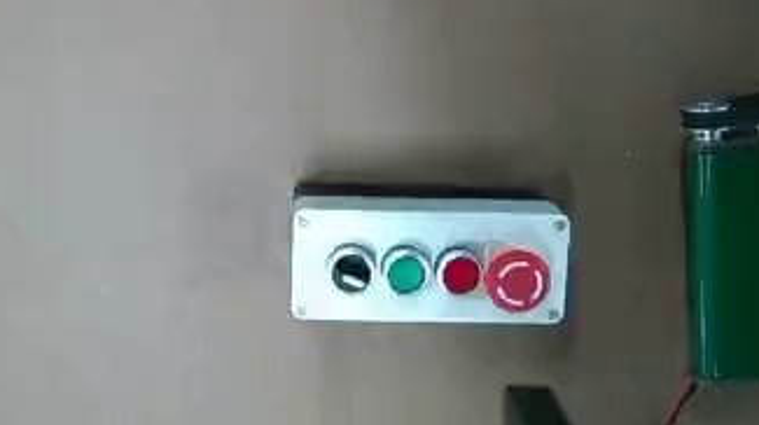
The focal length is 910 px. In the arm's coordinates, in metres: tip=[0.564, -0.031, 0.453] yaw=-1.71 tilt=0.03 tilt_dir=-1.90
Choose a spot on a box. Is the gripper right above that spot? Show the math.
Box: at (428, 265)
Going straight down, the gripper lands at: (271, 92)
Error right in the picture ≈ 0.095 m
Error up in the picture ≈ -0.097 m
Picture right, in the arm's axes = (cos(yaw), sin(yaw)) = (cos(-1.71), sin(-1.71)) = (-0.139, -0.990)
Picture up, in the arm's axes = (-sin(yaw), cos(yaw)) = (0.990, -0.139)
Move = error right × picture right + error up × picture up = 0.095 × (-0.139, -0.990) + (-0.097) × (0.990, -0.139) = (-0.109, -0.081) m
New position = tip + move = (0.564, -0.031) + (-0.109, -0.081) = (0.455, -0.112) m
Distance to move = √((-0.109)² + (-0.081)²) = 0.136 m
Lined up (within 0.02 m)? 0.136 ≥ 0.02, so no
